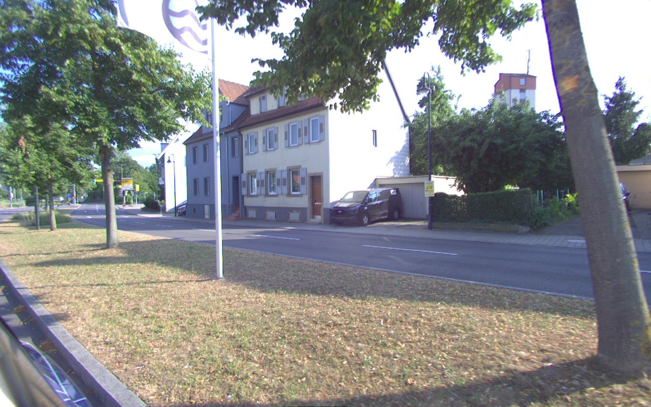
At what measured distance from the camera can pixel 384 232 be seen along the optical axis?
15.6 metres

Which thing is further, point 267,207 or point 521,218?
point 267,207

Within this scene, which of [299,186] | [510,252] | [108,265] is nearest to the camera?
[108,265]

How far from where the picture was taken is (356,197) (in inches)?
788

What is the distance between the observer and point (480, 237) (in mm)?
12592

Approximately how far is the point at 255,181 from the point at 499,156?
57.1 ft

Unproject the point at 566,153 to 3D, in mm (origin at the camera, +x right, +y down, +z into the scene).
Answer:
(11167, -2137, 15342)

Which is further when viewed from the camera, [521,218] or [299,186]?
[299,186]

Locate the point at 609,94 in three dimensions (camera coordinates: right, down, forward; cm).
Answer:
(196, -71, 230)

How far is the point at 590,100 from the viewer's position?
7.66ft

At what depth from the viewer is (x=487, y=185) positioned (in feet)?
53.3

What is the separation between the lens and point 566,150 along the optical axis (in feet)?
50.4

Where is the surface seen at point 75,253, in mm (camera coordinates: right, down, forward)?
(-6838, 1390, 9431)

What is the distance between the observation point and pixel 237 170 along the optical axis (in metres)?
26.5

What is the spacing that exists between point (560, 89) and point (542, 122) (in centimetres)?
1374

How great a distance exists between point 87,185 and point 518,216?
20249mm

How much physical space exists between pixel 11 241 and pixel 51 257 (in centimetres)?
687

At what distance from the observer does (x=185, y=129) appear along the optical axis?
9.08 m

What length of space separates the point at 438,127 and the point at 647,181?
1483 centimetres

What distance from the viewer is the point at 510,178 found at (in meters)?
15.4

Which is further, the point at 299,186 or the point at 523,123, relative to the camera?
the point at 299,186

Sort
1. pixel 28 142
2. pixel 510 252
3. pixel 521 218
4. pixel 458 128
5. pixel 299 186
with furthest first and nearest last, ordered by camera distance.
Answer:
pixel 299 186 → pixel 28 142 → pixel 458 128 → pixel 521 218 → pixel 510 252

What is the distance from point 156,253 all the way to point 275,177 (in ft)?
51.7
